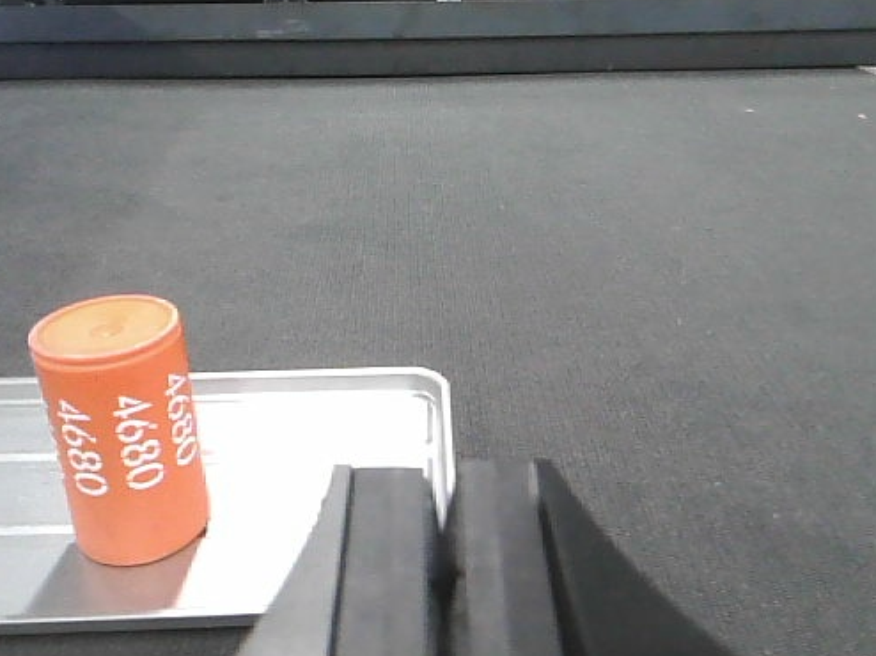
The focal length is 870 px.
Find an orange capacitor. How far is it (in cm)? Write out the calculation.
Location: (119, 428)
Edge pixels: (96, 298), (159, 560)
Size in pixels = sqrt((159 - 96)**2 + (560 - 298)**2) = 269 px
Real size ~ 9.1 cm
Distance = focal length * real size / size in pixels = 870 * 9.1 / 269 = 29.4 cm
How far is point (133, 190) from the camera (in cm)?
65.2
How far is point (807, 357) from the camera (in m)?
0.418
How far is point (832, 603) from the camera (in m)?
0.280
